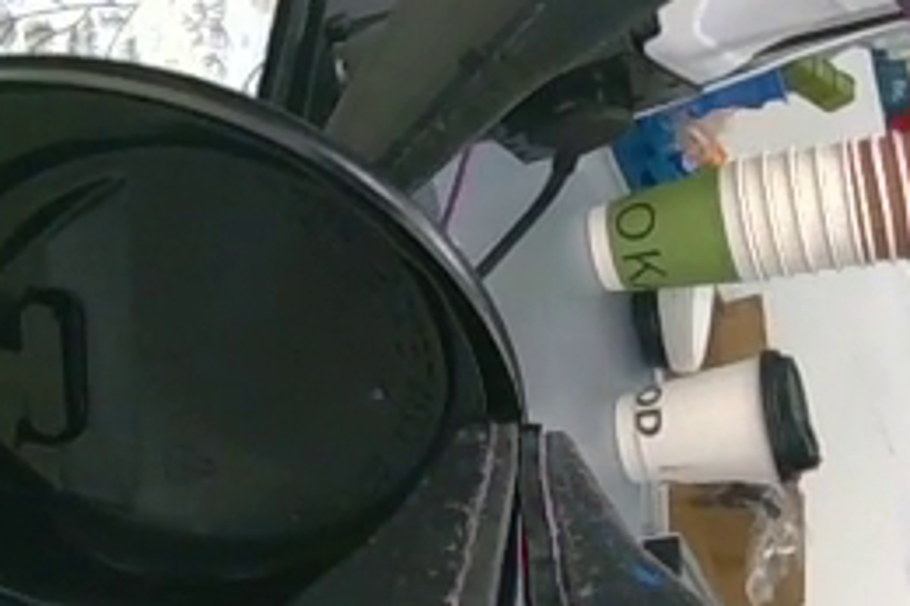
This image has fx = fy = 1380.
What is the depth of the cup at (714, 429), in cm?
91.2
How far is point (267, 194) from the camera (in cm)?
14.5
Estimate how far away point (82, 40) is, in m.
0.41
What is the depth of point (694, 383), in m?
0.93
